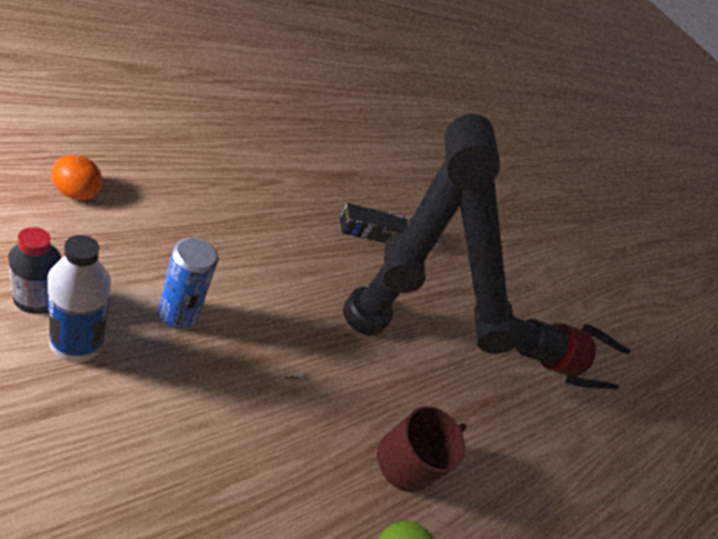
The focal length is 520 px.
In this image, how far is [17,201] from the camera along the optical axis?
727 millimetres

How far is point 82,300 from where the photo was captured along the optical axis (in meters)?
0.536

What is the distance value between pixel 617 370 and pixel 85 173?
1030 millimetres

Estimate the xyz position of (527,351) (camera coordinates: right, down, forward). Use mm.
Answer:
(269, 131, 813)

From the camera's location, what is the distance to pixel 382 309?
80.9 cm

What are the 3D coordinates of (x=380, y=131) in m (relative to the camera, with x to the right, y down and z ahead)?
(0.053, -0.320, 1.251)

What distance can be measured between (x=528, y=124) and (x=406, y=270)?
3.735ft

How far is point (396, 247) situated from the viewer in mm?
740

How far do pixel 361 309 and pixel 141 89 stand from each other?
580mm

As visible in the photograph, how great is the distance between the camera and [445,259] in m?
1.049

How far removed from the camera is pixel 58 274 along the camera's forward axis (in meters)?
0.527

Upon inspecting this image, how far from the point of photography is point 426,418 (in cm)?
71.3

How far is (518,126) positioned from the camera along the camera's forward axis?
5.312 ft

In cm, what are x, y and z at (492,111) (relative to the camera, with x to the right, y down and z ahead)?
(40.5, -47.2, 160.4)

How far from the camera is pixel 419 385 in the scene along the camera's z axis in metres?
0.816
